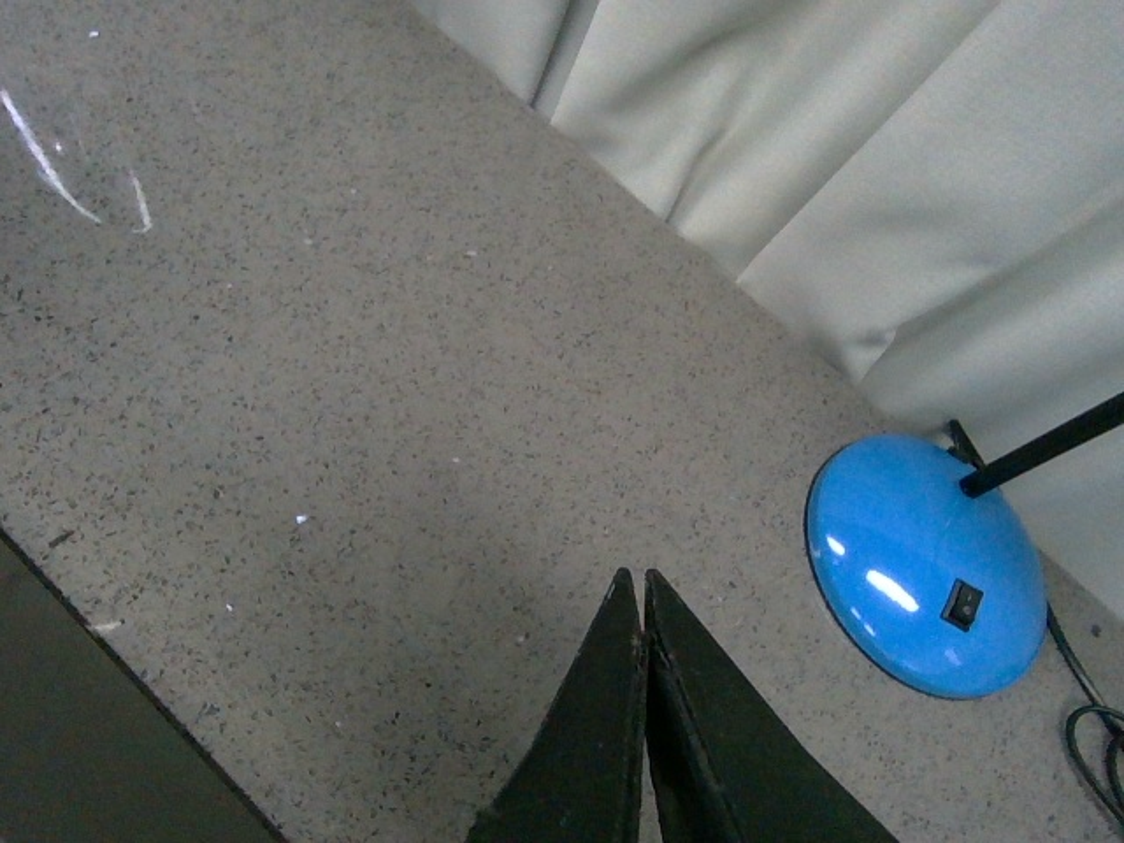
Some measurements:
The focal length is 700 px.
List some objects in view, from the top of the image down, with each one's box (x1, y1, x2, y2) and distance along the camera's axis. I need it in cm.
white curtain: [418, 0, 1124, 616]; 32.2 cm
blue desk lamp: [806, 393, 1124, 699]; 33.9 cm

